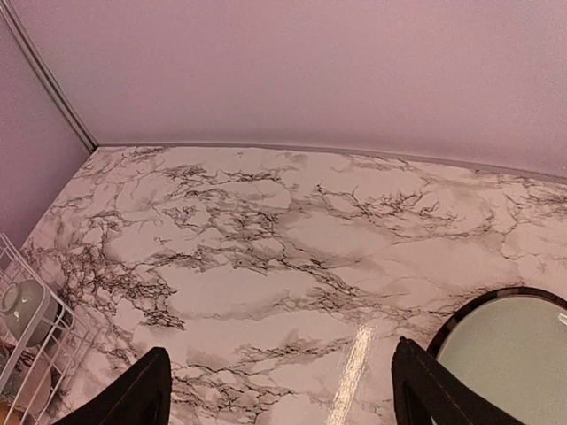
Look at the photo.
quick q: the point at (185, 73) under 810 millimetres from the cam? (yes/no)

yes

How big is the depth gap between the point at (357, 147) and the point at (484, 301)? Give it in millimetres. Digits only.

232

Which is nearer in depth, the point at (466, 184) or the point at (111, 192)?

point at (466, 184)

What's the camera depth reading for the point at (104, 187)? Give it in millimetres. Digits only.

588

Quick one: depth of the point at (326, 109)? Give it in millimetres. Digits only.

439

